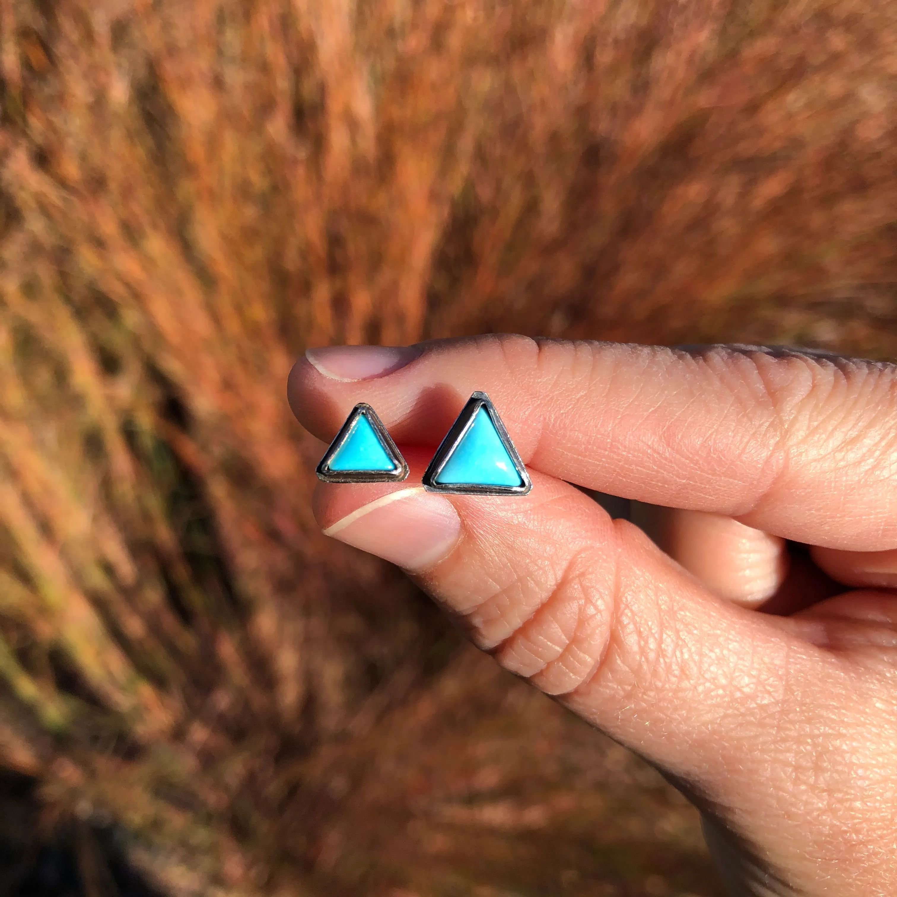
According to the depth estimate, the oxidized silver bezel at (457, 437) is 86 millimeters from the camera.
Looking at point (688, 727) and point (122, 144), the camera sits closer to point (688, 727).
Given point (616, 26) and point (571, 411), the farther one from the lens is point (616, 26).
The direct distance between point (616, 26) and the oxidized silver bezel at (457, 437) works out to 75 millimeters.
